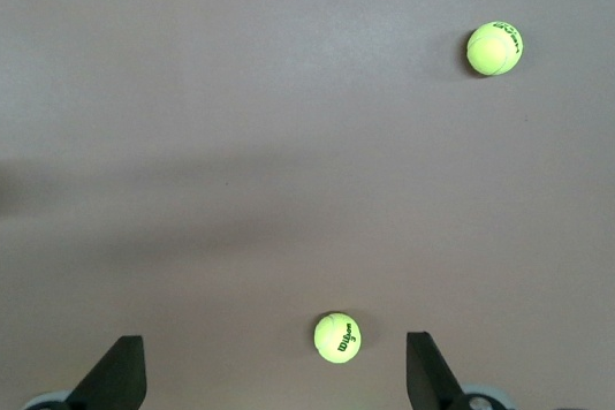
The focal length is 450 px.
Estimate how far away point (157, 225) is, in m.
0.647
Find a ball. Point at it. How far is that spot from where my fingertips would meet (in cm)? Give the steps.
Where the fingertips would meet: pixel (276, 340), depth ≈ 16.4 cm
Ball: pixel (495, 43), depth ≈ 54.4 cm
Ahead = object depth − fingertip depth = 54.4 − 16.4 = 38.0 cm
Right of the fingertips ≈ 24.4 cm
Down from the fingertips ≈ -22.5 cm
Total distance = √(ahead² + right² + down²) = √(38.0² + 24.4² + (-22.5)²) = 50.5 cm
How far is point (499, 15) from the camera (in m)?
0.591
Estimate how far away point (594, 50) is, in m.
0.602
